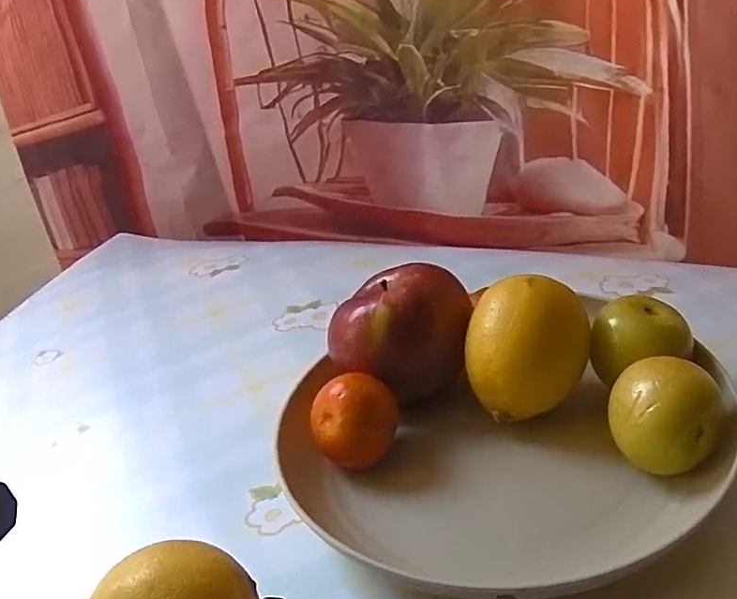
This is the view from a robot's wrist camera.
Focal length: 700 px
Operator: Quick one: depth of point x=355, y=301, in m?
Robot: 0.323 m
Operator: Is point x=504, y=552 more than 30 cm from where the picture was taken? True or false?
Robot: False
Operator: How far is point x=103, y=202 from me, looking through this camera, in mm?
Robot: 763 mm
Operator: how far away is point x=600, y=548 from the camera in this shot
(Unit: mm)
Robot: 236 mm
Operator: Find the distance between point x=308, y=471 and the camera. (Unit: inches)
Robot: 11.4 in
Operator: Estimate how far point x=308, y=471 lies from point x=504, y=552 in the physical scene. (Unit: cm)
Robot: 9.1 cm
